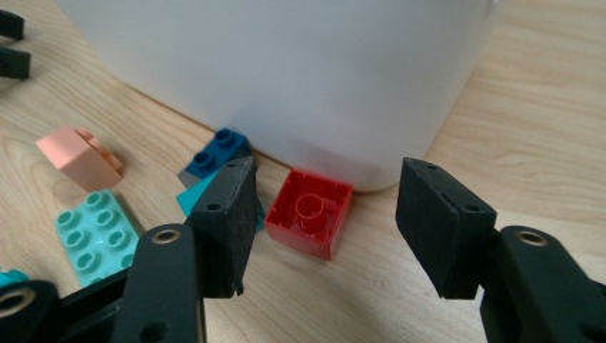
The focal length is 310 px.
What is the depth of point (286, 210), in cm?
14.9
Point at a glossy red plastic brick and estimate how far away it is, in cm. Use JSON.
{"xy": [306, 217], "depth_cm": 13.4}
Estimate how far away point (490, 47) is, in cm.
22.6
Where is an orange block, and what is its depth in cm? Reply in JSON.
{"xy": [79, 156], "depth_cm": 16.5}
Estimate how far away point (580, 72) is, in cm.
20.3
